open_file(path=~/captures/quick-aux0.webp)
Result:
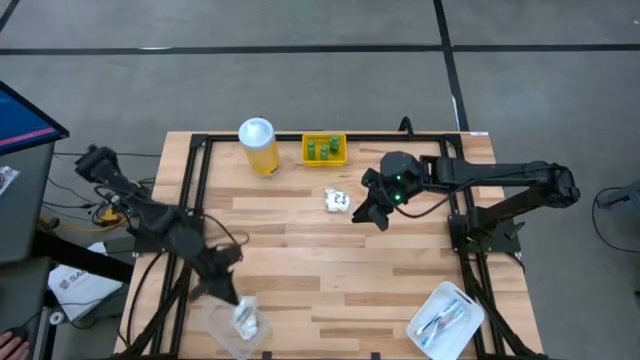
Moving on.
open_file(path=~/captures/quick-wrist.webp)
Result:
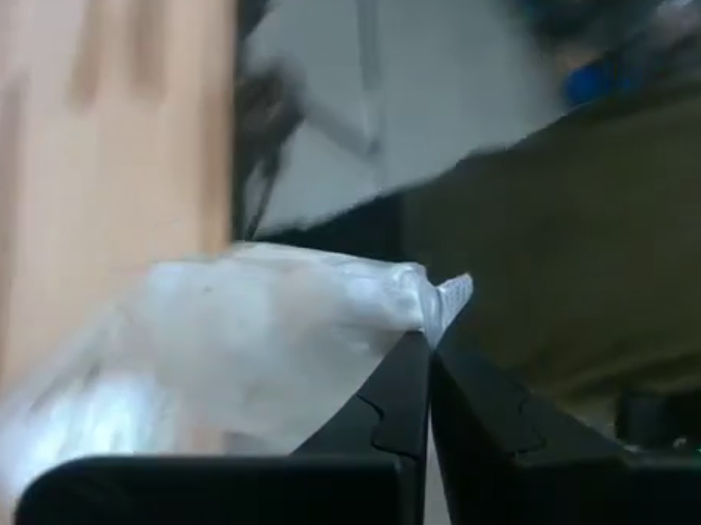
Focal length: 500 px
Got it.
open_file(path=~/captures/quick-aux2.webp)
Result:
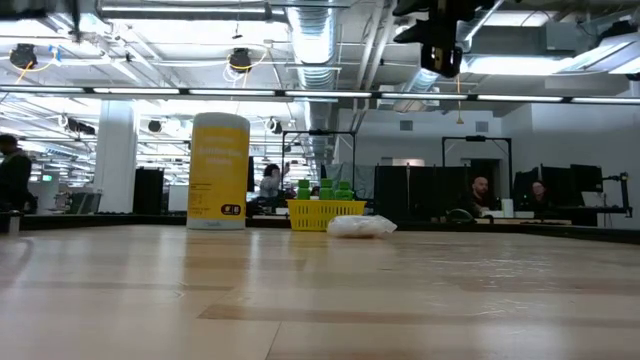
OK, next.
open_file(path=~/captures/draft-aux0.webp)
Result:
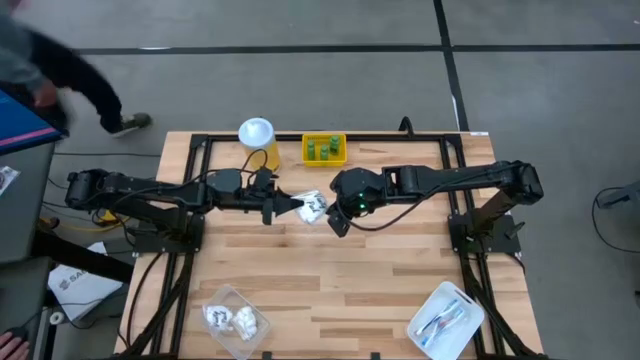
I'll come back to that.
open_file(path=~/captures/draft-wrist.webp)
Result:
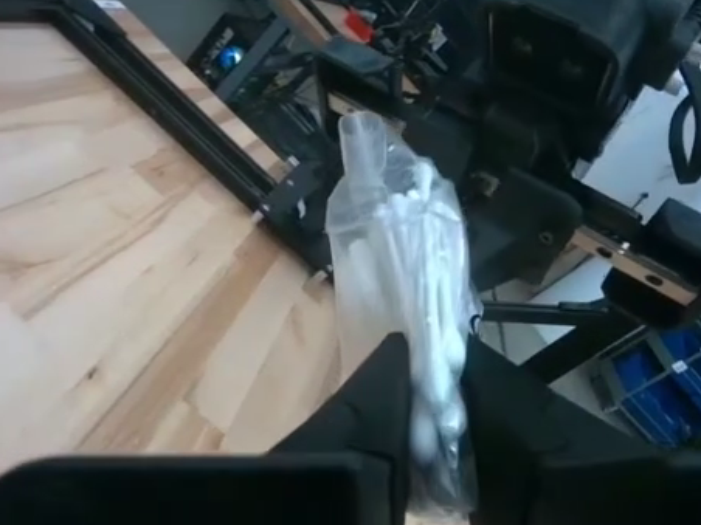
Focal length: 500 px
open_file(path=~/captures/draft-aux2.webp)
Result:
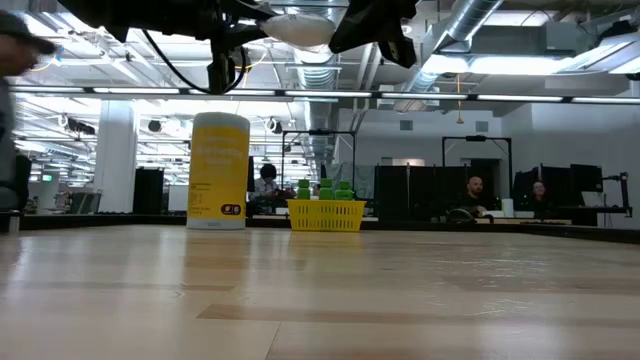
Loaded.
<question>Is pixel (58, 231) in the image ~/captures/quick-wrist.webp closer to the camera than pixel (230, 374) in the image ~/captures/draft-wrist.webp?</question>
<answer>yes</answer>
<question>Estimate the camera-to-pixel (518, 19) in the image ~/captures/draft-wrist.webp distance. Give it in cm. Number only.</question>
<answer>15.8</answer>
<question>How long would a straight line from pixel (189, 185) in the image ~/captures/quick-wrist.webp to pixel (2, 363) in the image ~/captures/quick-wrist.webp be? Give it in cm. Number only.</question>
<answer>16.3</answer>
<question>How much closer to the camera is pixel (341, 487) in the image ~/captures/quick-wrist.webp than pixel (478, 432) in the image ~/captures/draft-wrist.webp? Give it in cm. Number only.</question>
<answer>4.1</answer>
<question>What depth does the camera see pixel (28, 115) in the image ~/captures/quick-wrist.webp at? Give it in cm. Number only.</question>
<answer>28.4</answer>
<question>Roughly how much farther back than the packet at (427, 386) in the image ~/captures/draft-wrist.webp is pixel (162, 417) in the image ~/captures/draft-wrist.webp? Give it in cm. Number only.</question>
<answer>28.0</answer>
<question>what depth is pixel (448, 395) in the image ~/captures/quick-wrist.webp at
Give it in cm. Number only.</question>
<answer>8.0</answer>
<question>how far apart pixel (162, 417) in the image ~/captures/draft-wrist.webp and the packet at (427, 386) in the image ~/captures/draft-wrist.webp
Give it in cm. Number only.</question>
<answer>32.8</answer>
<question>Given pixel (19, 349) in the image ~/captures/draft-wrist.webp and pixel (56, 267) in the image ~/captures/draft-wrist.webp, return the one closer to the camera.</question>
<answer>pixel (19, 349) in the image ~/captures/draft-wrist.webp</answer>
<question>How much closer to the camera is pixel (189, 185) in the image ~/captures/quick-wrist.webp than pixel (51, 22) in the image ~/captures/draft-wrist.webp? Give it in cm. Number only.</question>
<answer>21.7</answer>
